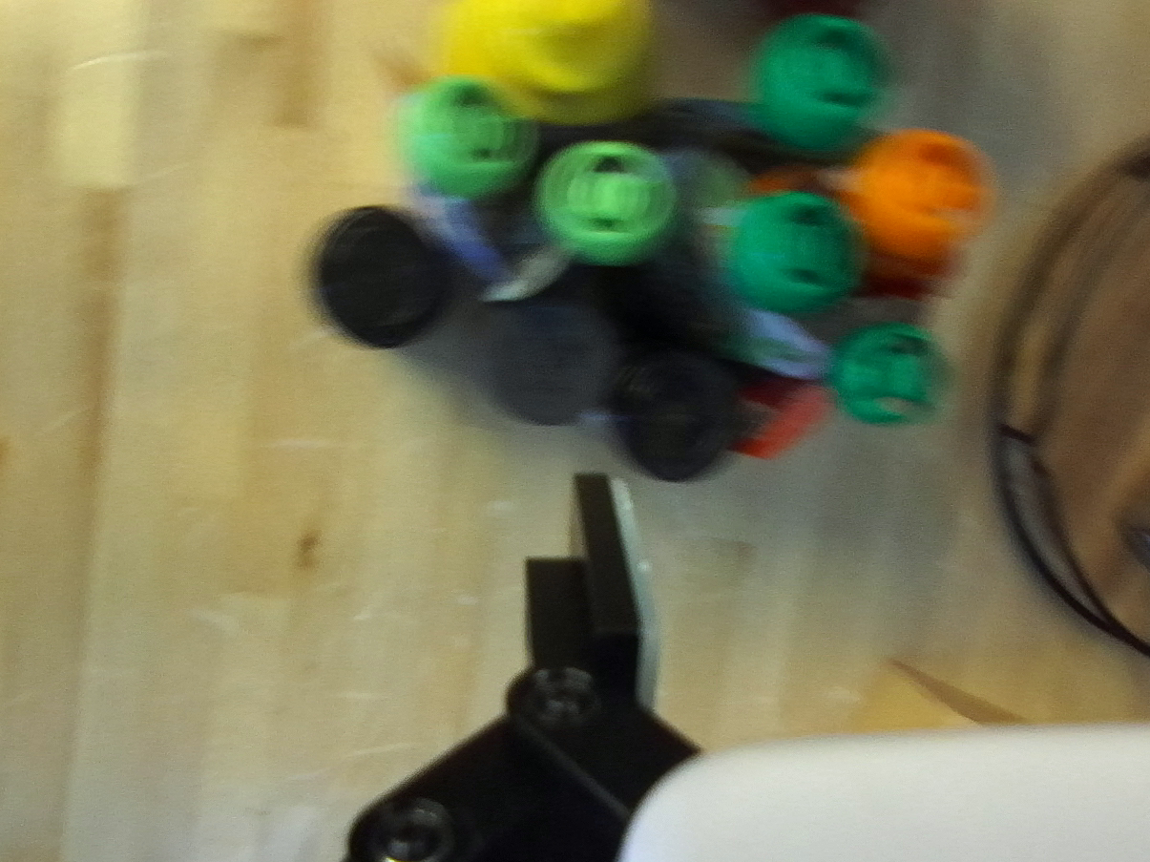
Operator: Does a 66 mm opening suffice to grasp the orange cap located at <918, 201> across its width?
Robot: Yes
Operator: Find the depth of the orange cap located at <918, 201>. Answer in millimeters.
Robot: Looks like 268 mm.
